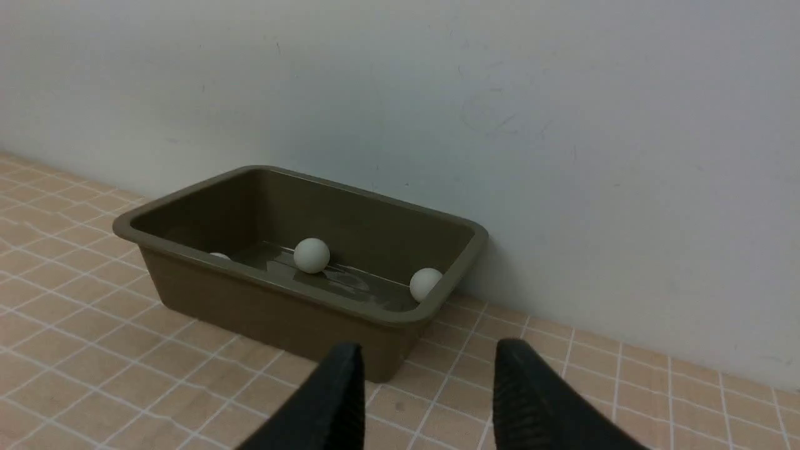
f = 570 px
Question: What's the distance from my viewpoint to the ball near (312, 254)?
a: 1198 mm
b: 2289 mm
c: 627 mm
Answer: c

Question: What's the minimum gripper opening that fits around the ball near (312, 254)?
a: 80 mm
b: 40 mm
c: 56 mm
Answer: b

